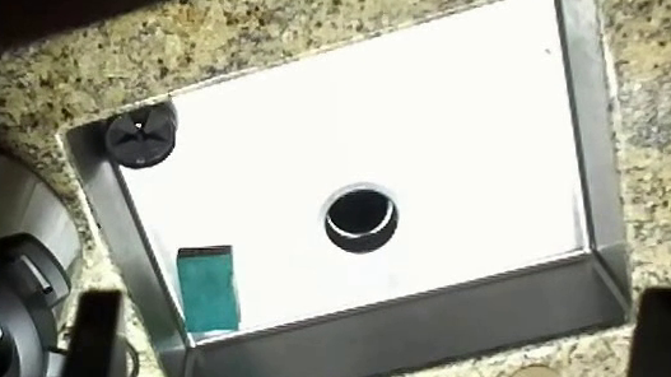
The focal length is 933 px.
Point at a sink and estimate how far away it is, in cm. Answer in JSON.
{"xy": [408, 337], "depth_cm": 110.7}
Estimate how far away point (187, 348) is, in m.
1.196
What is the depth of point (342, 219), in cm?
114.6
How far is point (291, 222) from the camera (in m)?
1.149
